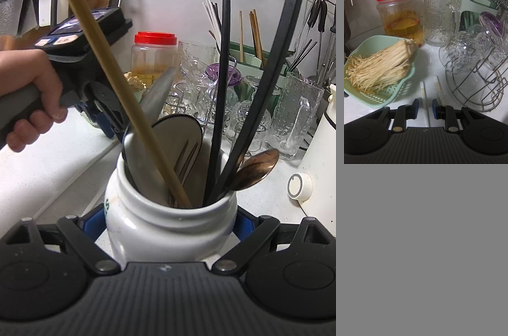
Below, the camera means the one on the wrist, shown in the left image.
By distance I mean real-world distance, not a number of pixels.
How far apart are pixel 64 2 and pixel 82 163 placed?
355 mm

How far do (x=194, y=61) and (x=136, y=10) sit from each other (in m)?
0.22

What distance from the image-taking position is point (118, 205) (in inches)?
3.68

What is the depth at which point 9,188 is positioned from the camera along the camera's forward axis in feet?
0.73

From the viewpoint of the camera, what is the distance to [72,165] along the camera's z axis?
0.28m

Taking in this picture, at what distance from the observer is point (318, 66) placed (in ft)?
1.12

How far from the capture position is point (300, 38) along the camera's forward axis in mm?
341

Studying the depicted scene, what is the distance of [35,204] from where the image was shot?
21.3cm

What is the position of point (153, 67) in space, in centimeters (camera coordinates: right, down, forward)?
(-2.9, -21.0, 38.8)

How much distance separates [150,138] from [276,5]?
51.0 centimetres

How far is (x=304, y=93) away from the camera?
26.5 cm

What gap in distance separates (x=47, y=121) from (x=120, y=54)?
388mm

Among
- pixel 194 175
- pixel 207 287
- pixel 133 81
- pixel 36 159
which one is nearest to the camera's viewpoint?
pixel 207 287

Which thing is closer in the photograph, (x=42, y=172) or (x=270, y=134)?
(x=42, y=172)

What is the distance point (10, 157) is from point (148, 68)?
0.32 meters

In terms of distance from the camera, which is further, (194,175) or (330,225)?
(330,225)

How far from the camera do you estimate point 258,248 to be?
68mm

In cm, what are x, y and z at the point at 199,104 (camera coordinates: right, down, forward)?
(4.9, -9.9, 30.2)

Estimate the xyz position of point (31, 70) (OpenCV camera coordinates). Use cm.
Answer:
(-11.5, -8.0, 12.8)

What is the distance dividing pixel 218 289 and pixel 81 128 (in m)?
0.36

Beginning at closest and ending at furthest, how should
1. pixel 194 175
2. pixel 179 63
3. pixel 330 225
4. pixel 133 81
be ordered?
pixel 194 175, pixel 330 225, pixel 133 81, pixel 179 63

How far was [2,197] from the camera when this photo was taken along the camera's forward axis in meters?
0.21

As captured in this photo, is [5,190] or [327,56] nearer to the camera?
[5,190]
